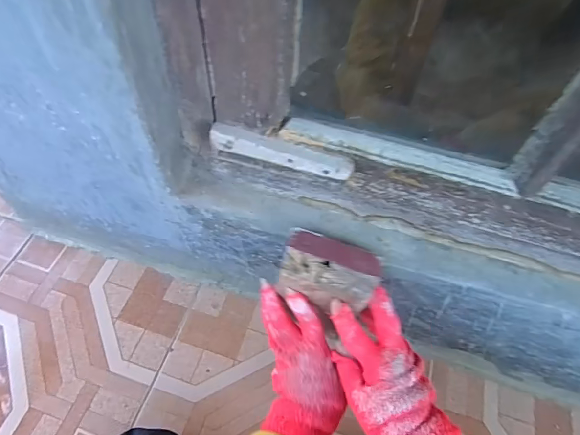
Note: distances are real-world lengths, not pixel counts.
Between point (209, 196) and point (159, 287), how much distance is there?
257 millimetres

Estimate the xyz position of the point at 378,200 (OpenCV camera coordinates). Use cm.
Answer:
(8.6, -1.6, 37.4)

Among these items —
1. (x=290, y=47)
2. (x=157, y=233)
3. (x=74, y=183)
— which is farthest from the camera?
(x=157, y=233)

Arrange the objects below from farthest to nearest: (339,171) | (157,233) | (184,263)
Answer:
(184,263) > (157,233) > (339,171)

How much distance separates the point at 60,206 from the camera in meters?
0.53

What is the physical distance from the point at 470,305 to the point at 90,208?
19.07 inches

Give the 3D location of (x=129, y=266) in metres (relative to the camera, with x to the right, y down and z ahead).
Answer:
(-0.258, 0.079, 0.618)

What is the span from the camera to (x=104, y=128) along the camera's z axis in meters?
0.35

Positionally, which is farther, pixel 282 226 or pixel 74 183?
pixel 74 183

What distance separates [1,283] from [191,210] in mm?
402

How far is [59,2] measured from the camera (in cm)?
25.0

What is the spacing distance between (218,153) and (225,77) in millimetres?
97

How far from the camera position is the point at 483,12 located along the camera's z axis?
103.1 cm

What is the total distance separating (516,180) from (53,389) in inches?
23.70

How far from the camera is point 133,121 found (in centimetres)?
32.0

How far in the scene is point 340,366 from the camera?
394 mm

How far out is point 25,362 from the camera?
0.54 meters

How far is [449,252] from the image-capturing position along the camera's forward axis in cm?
39.1

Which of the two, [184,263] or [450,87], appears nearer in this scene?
[184,263]

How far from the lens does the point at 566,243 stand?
1.107 ft

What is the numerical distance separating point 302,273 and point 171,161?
17.2cm

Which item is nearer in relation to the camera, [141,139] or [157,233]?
[141,139]

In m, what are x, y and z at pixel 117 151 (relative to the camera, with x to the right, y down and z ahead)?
(-0.169, -0.065, 0.375)
